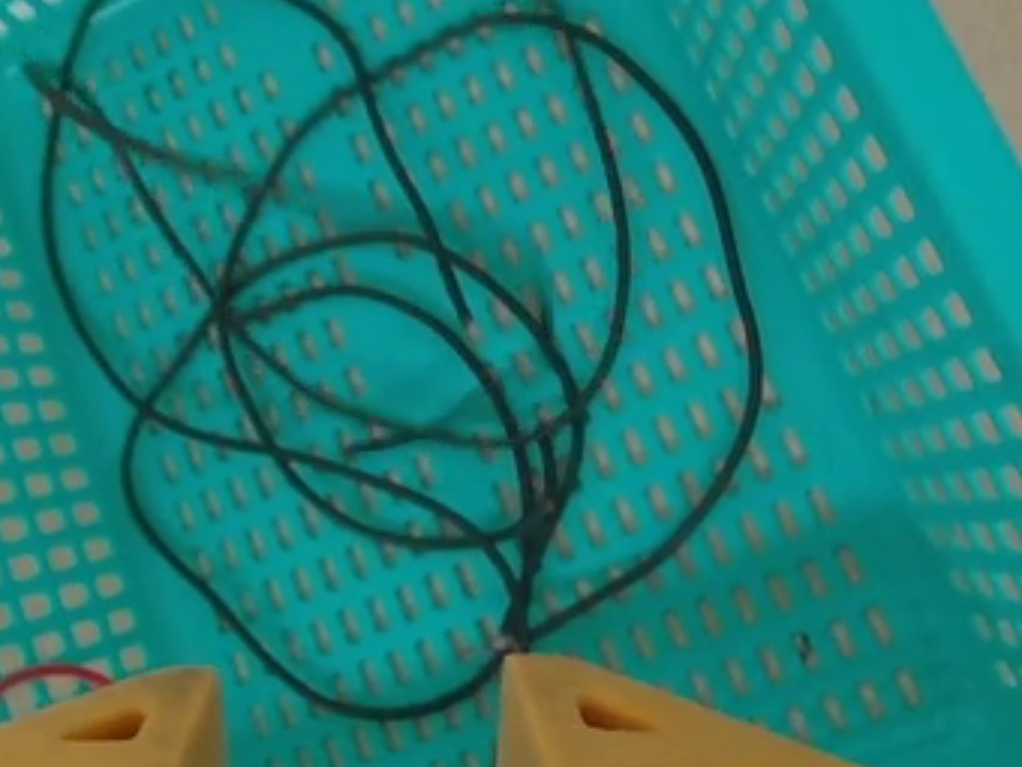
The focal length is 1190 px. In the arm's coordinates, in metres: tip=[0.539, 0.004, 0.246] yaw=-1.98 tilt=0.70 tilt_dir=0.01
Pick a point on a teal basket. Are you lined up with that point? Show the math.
Teal basket: pixel (966, 579)
Spot straight below the gripper: (647, 558)
Error right in the picture ~ 0.070 m
Error up in the picture ~ -0.002 m
Picture right, in the arm's axes = (cos(yaw), sin(yaw)) = (cos(-1.98), sin(-1.98)) = (-0.398, -0.917)
Picture up, in the arm's axes = (-sin(yaw), cos(yaw)) = (0.917, -0.398)
Move = error right * picture right + error up * picture up = 0.070 * (-0.398, -0.917) + (-0.002) * (0.917, -0.398) = (-0.030, -0.063) m
New position = tip + move = (0.539, 0.004) + (-0.030, -0.063) = (0.509, -0.059) m
Distance to move = sqrt((-0.030)**2 + (-0.063)**2) = 0.070 m
Lined up (within 0.02 m)? 0.070 >= 0.02, so no
